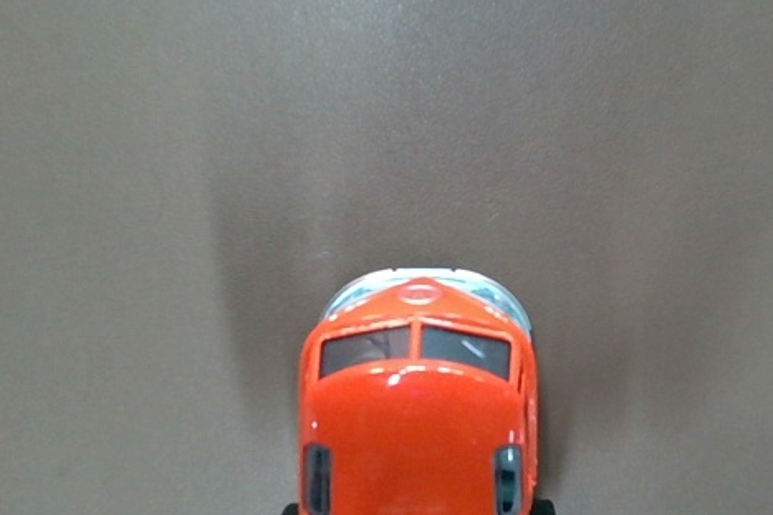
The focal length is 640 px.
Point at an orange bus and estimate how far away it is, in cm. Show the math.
Location: (416, 358)
Opposite edges: (300, 475), (535, 475)
Apparent span = 535 - 300 = 235 px
True span ~ 4.6 cm
Distance from the camera = focal length * true span / apparent span = 640 * 4.6 / 235 = 12.5 cm
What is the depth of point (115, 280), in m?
0.162
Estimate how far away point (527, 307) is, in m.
0.163
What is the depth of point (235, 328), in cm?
16.4
